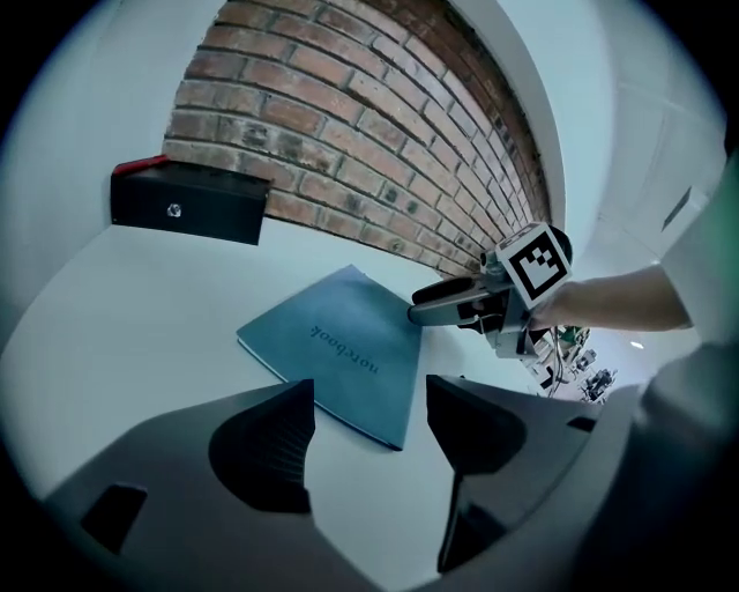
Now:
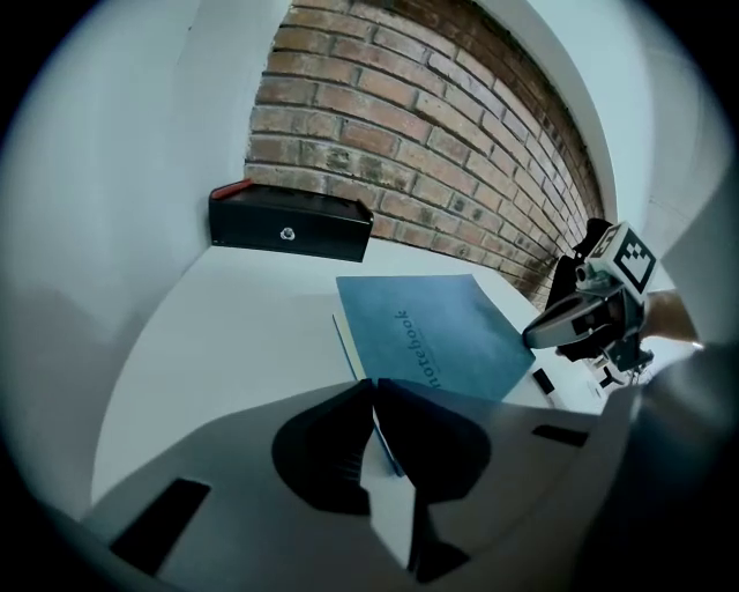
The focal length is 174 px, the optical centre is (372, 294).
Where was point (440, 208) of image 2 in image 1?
[369, 196]
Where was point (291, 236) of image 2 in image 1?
[177, 213]
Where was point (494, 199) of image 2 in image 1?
[432, 193]
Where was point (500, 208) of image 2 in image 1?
[439, 204]
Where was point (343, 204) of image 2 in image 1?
[252, 182]
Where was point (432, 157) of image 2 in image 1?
[362, 140]
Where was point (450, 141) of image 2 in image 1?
[385, 125]
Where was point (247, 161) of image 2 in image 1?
[166, 136]
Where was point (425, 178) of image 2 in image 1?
[352, 162]
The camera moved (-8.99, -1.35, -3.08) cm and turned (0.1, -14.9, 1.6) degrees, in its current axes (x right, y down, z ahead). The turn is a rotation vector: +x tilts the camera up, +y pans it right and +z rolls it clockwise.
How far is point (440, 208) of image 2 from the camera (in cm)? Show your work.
Same point in image 1: (369, 196)
Lens distortion: too large to triangulate
Depth by eye ≈ 41.1 cm
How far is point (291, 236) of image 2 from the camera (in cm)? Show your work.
Same point in image 1: (177, 213)
Lens distortion: too large to triangulate
Depth by eye ≈ 23.0 cm
